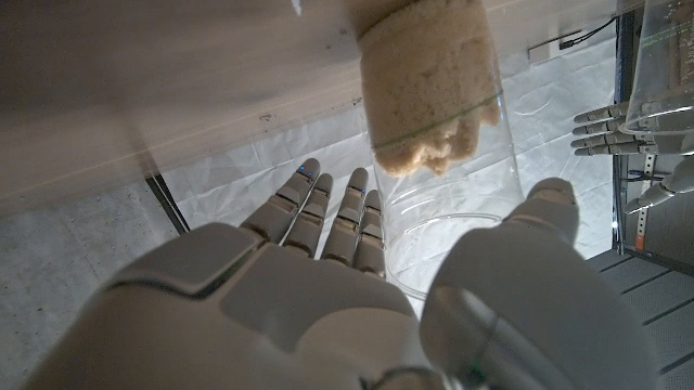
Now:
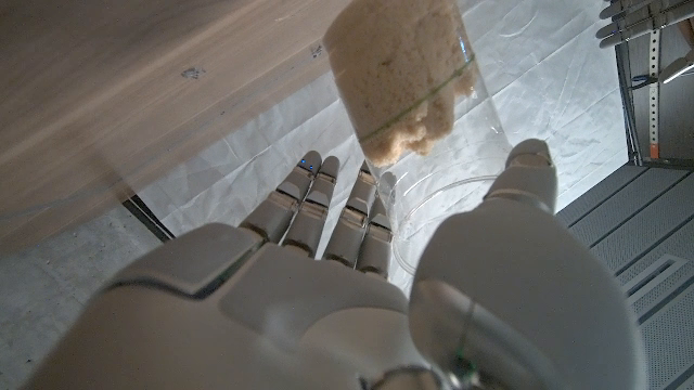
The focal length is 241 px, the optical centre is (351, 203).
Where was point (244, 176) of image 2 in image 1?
[262, 180]
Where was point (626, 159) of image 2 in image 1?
[609, 246]
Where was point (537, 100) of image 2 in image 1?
[538, 175]
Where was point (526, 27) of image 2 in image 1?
[538, 110]
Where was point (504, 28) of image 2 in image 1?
[519, 107]
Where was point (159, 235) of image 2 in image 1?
[171, 216]
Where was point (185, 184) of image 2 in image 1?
[207, 175]
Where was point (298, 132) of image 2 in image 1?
[320, 153]
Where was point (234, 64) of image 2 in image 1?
[296, 110]
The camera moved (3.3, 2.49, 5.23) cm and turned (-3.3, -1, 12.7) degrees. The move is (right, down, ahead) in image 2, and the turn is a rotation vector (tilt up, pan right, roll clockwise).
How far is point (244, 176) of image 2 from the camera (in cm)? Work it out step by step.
In image 1: (262, 180)
Lens distortion: small
Corrected for the turn = (262, 180) rotated by (3.3, 1, -12.7) degrees = (262, 186)
Disparity in x = 262 − 244 = 18 px
Pixels from centre = 262 − 351 = -89 px
Depth = (focal length × move right − pixels from centre × move ahead) / disparity = (241 × 3.3 − (-89) × 5.23) / 18 = (795.3 − (-465.47)) / 18 = 1260.77 / 18 = 70.0 cm
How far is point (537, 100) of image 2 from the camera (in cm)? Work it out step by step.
In image 1: (538, 175)
Lens distortion: small, but non-square pixels can throw off triangulation
Estimated depth ≈ 82.8 cm
